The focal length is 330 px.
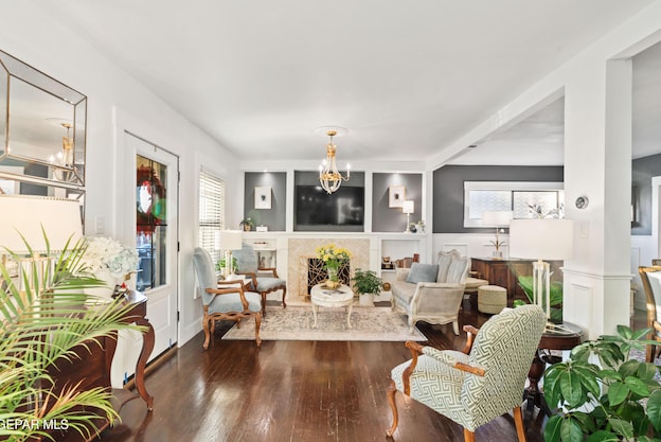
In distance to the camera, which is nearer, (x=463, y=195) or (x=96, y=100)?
(x=96, y=100)

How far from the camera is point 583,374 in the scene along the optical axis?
163cm

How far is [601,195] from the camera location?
214 cm

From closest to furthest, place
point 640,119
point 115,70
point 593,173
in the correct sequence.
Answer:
1. point 593,173
2. point 115,70
3. point 640,119

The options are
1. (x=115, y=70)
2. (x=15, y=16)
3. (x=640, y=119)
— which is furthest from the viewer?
(x=640, y=119)

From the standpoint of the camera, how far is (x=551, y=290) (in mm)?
2909

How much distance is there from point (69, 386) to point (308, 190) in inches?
192

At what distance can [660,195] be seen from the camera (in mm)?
5158

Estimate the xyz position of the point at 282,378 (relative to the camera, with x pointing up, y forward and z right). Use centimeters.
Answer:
(-143, 300, -44)

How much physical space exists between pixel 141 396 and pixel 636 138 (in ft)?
21.0

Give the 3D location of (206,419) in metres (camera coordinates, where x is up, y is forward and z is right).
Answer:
(-1.41, 2.37, -0.88)

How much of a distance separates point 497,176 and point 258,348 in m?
5.44

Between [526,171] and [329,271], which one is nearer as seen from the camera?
[329,271]

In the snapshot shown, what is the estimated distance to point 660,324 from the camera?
270cm

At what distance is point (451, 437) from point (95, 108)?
343cm

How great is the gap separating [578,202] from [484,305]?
3.38 meters

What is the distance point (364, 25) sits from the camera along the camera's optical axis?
2.06 m

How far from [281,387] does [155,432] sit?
38.2 inches

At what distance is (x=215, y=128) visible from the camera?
14.1 ft

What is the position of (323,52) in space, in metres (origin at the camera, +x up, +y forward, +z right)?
(1.22, 2.38, -0.05)

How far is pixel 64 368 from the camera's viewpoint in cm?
176

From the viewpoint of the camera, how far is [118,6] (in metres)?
1.93
